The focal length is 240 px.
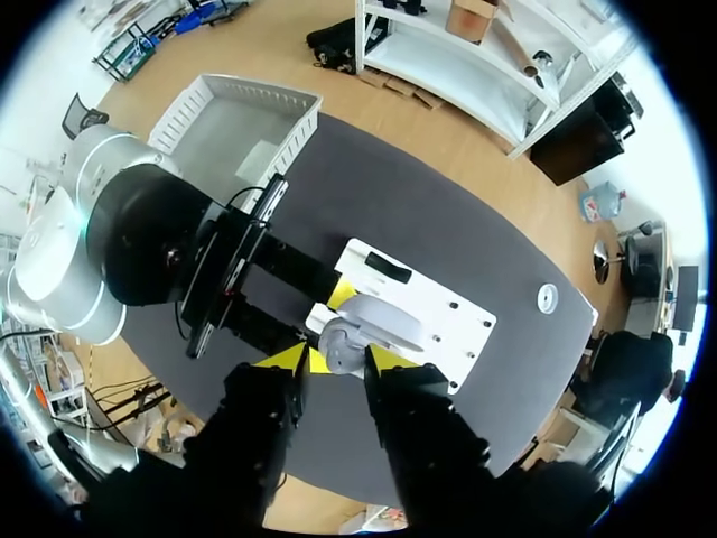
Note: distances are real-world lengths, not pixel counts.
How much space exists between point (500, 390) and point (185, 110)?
2.934 feet

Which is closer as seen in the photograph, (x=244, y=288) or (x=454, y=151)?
(x=244, y=288)

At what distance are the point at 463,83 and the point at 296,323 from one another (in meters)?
1.604

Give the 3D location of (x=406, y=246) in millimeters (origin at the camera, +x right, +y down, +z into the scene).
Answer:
(98, -25, 369)

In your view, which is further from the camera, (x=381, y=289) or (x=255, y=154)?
(x=255, y=154)

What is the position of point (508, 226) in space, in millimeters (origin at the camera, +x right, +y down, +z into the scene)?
(310, -65, 369)

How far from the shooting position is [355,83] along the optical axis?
1.198 metres

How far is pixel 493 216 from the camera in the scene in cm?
37.1

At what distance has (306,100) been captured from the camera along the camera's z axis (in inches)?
13.08

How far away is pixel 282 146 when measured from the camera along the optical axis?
0.987ft

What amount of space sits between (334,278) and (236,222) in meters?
0.065

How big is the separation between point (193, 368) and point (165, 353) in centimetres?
7.9

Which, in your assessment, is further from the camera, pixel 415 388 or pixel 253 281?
pixel 253 281

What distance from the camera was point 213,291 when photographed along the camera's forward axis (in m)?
0.122

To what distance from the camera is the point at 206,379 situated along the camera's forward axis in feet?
1.164

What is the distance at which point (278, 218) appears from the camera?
0.377 metres

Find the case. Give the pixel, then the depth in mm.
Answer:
(338,340), 115 mm

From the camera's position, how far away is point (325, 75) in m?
1.209
